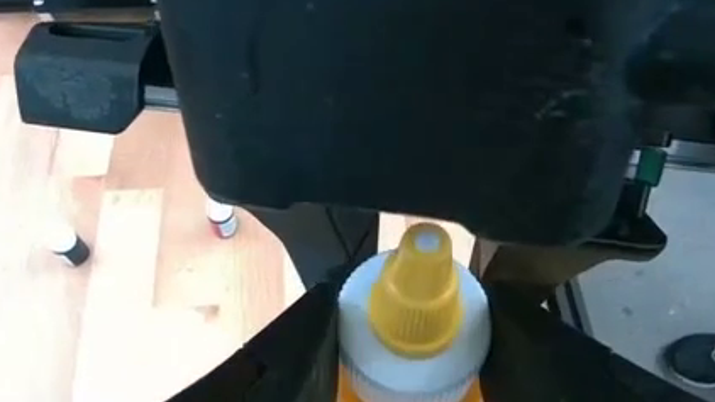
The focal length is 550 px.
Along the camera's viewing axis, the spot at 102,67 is 4.5 inches out.
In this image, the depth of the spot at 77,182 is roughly 17.3 inches.
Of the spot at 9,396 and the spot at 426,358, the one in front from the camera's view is the spot at 426,358.
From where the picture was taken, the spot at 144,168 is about 17.7 inches away.
